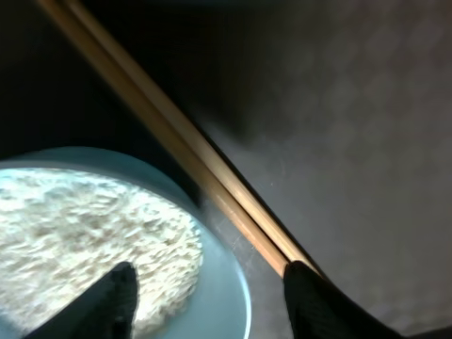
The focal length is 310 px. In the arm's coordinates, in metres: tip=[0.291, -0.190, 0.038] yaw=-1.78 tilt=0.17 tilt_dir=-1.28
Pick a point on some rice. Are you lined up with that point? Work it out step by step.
Rice: pixel (64, 222)
Where the gripper would land: (193, 223)
Gap right in the picture ≈ -0.050 m
Gap up in the picture ≈ 0.004 m
Picture right, in the arm's axes = (cos(yaw), sin(yaw)) = (cos(-1.78), sin(-1.78)) = (-0.208, -0.978)
Picture up, in the arm's axes = (-sin(yaw), cos(yaw)) = (0.978, -0.208)
Move = gap right × picture right + gap up × picture up = -0.050 × (-0.208, -0.978) + 0.004 × (0.978, -0.208) = (0.014, 0.048) m
Goal = tip + move = (0.291, -0.190) + (0.014, 0.048) = (0.305, -0.142) m
Distance to move = √(0.014² + 0.048²) = 0.050 m
Lined up (within 0.02 m)? 0.050 ≥ 0.02, so no
